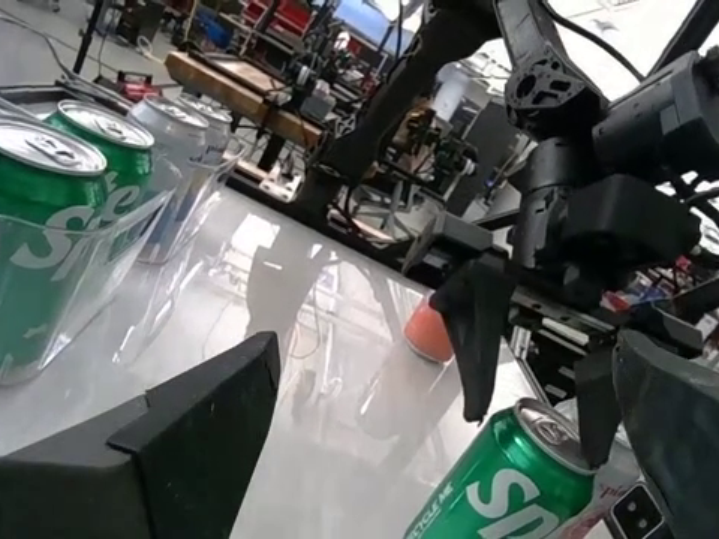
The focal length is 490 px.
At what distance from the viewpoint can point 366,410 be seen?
0.424m

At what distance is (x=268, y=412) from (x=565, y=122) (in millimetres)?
306

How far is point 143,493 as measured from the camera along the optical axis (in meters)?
0.063

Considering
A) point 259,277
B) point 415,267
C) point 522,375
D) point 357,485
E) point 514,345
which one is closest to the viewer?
point 415,267

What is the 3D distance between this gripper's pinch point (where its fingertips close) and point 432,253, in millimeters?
178

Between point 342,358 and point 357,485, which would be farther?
point 342,358

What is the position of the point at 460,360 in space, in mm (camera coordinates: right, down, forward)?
(57, 51, 270)

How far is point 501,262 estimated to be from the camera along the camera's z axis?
27.8 cm

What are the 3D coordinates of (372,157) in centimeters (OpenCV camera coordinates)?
(2.0, -16.5, 72.2)

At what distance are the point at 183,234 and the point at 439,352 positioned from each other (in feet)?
1.025

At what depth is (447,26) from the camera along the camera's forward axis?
0.557m

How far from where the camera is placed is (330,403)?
0.410 m

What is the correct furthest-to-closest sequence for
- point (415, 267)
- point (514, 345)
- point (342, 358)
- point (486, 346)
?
point (514, 345)
point (342, 358)
point (415, 267)
point (486, 346)

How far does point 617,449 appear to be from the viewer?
0.285 metres

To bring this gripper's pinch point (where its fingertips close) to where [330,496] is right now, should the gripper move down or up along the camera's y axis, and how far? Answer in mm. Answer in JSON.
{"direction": "down", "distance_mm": 129}

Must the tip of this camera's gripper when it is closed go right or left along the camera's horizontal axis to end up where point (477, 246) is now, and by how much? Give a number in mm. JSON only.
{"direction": "right", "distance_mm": 47}

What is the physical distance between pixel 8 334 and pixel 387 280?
1.723 feet

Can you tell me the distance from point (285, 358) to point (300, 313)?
9.2cm

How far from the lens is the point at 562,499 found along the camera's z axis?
9.29 inches

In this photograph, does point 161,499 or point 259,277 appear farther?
point 259,277

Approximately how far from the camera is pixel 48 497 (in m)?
0.049

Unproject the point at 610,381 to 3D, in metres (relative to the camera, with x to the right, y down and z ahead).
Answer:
(0.146, 0.065, 0.268)

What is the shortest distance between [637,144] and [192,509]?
295mm

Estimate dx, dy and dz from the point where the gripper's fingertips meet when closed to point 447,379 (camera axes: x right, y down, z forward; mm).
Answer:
(82, 107, 444)

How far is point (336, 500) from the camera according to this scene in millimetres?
320

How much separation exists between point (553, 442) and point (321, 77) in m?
1.872

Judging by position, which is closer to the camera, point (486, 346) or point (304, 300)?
point (486, 346)
